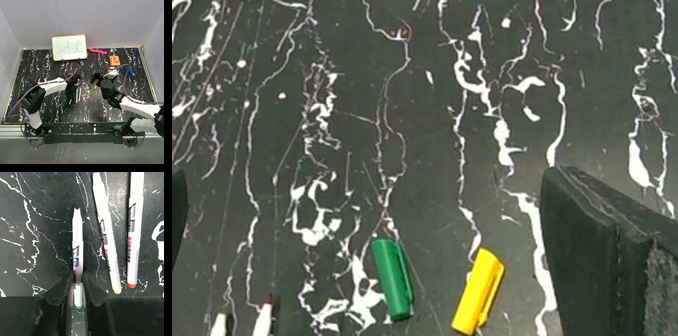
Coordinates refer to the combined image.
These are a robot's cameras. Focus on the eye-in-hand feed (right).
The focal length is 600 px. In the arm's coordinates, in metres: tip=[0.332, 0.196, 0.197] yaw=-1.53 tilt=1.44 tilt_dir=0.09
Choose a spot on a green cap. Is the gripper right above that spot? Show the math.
Green cap: pixel (394, 278)
Spot straight below the gripper: (495, 322)
Error right in the image ≈ -0.049 m
Error up in the image ≈ 0.024 m
Image right, in the arm's axes = (cos(yaw), sin(yaw)) = (cos(-1.53), sin(-1.53)) = (0.041, -0.999)
Image up, in the arm's axes = (-sin(yaw), cos(yaw)) = (0.999, 0.041)
Move = error right · image right + error up · image up = -0.049 · (0.041, -0.999) + 0.024 · (0.999, 0.041) = (0.022, 0.050) m
New position = tip + move = (0.332, 0.196) + (0.022, 0.050) = (0.354, 0.246) m
Distance to move = √(0.022² + 0.050²) = 0.055 m
Lined up (within 0.02 m)? 0.055 ≥ 0.02, so no
